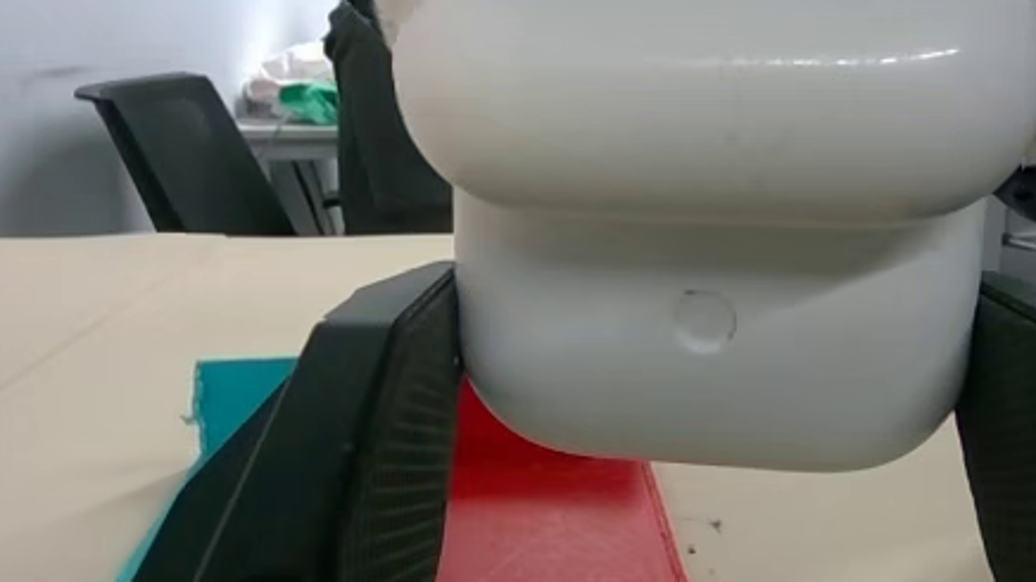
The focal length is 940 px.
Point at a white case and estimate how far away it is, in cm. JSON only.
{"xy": [714, 188], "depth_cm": 7.6}
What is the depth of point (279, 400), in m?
0.07
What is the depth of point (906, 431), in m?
0.09
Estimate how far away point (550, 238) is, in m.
0.09
